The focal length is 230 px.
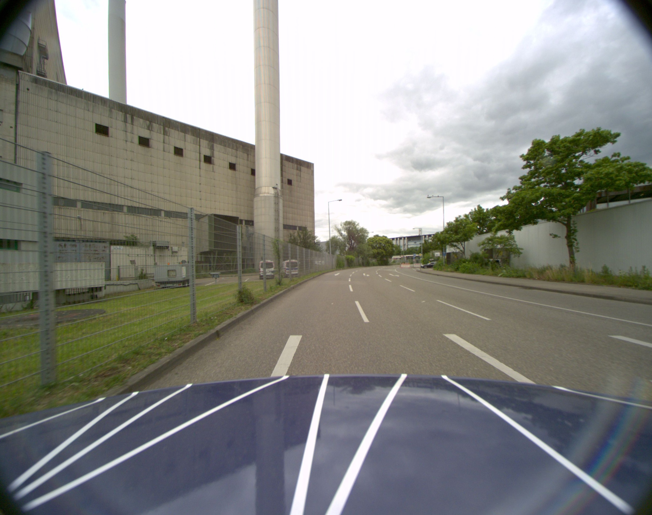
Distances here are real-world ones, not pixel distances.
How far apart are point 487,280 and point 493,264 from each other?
632 centimetres

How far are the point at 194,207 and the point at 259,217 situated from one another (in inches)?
479

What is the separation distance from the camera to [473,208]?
41087mm

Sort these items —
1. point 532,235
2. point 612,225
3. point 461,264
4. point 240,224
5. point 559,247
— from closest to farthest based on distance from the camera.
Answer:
point 612,225, point 559,247, point 532,235, point 461,264, point 240,224

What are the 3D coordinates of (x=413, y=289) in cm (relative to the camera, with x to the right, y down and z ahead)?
(493, 170, 1309)

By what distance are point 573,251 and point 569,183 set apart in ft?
14.4

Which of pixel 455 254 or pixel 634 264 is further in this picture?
pixel 455 254

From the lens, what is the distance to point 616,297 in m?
9.07

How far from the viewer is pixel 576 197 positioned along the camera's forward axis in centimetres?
1317

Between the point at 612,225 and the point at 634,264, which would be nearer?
the point at 634,264

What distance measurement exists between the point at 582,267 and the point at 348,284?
53.3 ft

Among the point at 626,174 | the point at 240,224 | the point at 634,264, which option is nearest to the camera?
the point at 626,174

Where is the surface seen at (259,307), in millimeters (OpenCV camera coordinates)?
(-2234, 1547, 7535)

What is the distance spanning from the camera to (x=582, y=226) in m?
15.9

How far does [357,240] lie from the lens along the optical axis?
68978mm

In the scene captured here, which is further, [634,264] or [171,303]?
[634,264]

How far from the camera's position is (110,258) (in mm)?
35452

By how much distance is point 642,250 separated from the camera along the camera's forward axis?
12.6 m

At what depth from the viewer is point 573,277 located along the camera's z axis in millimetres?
13267

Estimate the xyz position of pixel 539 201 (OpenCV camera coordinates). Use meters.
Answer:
(13.14, -3.64, 14.16)

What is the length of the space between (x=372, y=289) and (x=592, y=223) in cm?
1568

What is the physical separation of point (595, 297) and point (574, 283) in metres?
4.97

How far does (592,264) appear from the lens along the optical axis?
1530cm
